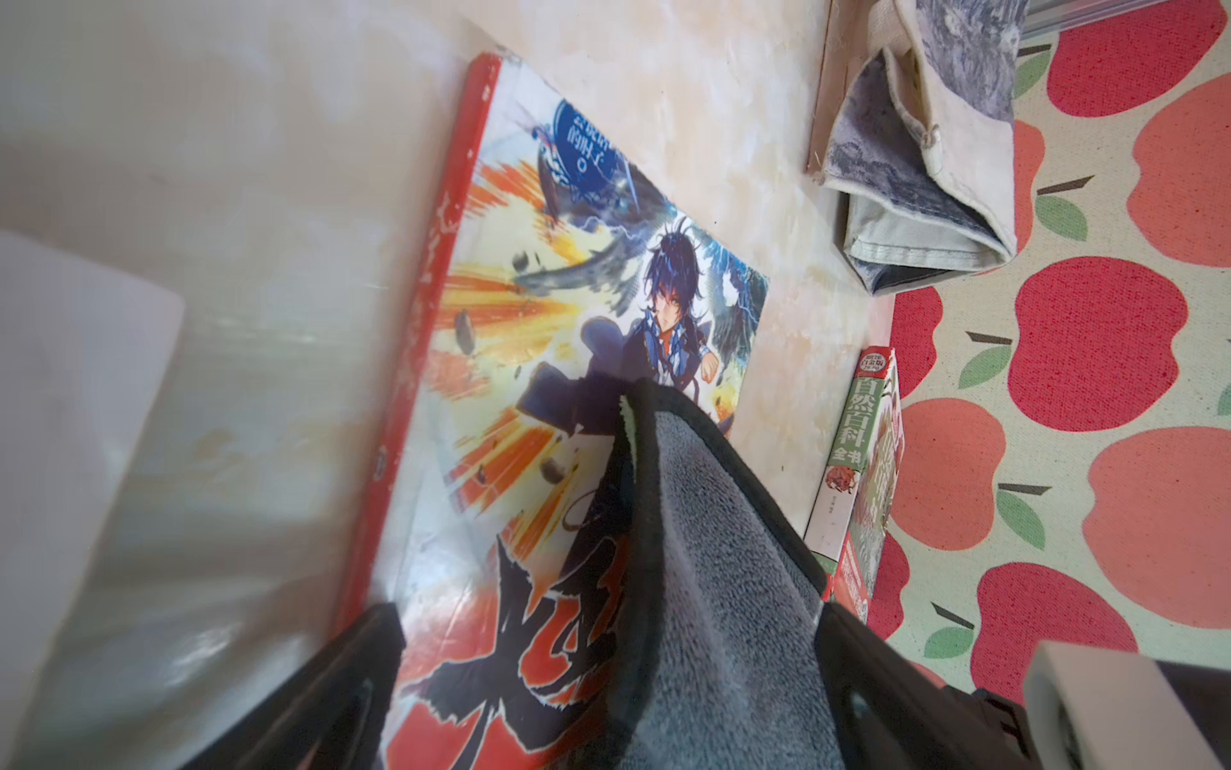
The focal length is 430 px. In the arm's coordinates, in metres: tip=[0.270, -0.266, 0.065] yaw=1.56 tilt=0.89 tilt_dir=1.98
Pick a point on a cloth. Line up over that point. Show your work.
Cloth: pixel (921, 140)
Spot straight below the gripper: (506, 556)
Offset right in the picture ≈ 0.232 m
Offset up in the picture ≈ 0.150 m
Picture right, in the arm's axes = (cos(yaw), sin(yaw)) = (cos(1.56), sin(1.56)) = (0.011, 1.000)
Picture up, in the arm's axes = (-sin(yaw), cos(yaw)) = (-1.000, 0.011)
Move = offset right * picture right + offset up * picture up = 0.232 * (0.011, 1.000) + 0.150 * (-1.000, 0.011) = (-0.147, 0.234) m
Target = tip + move = (0.270, -0.266) + (-0.147, 0.234) = (0.123, -0.032) m
Length of the move = sqrt((-0.147)^2 + 0.234^2) = 0.276 m
Lined up before the move (within 0.02 m)? 0.276 >= 0.02, so no
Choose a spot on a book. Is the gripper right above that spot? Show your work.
Book: pixel (574, 292)
Spot straight below the gripper: (506, 556)
Offset right in the picture ≈ 0.024 m
Offset up in the picture ≈ 0.069 m
Picture right, in the arm's axes = (cos(yaw), sin(yaw)) = (cos(1.56), sin(1.56)) = (0.011, 1.000)
Picture up, in the arm's axes = (-sin(yaw), cos(yaw)) = (-1.000, 0.011)
Move = offset right * picture right + offset up * picture up = 0.024 * (0.011, 1.000) + 0.069 * (-1.000, 0.011) = (-0.069, 0.025) m
Target = tip + move = (0.270, -0.266) + (-0.069, 0.025) = (0.201, -0.241) m
Length of the move = sqrt((-0.069)^2 + 0.025^2) = 0.073 m
Lined up (within 0.02 m)? 0.073 >= 0.02, so no
